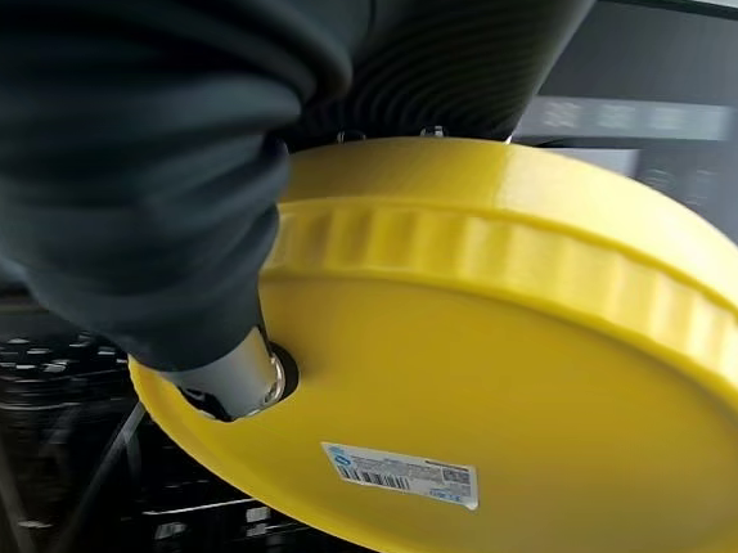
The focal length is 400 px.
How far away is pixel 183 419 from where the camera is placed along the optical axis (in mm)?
159

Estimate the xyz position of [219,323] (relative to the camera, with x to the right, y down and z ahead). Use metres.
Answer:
(-0.026, 0.008, 0.070)

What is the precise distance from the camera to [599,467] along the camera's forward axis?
0.12 metres

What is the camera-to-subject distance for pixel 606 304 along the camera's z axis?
0.224ft

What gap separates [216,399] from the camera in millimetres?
85

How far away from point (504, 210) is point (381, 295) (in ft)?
0.11

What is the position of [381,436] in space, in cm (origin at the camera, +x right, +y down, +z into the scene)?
(0.5, 5.9, 14.6)

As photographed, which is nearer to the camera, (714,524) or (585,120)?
(714,524)

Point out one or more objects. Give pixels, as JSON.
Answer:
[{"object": "yellow plate", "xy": [496, 396]}]

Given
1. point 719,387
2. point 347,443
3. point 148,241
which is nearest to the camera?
point 148,241

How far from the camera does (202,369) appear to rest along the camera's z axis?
76 millimetres

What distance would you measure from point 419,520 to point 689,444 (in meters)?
0.13

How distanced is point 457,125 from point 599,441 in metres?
0.09

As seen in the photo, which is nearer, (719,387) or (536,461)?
(719,387)

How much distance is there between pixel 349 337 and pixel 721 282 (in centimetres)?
7.9

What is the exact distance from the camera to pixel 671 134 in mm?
210

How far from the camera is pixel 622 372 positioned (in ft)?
0.30

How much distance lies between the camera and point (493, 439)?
5.09 inches
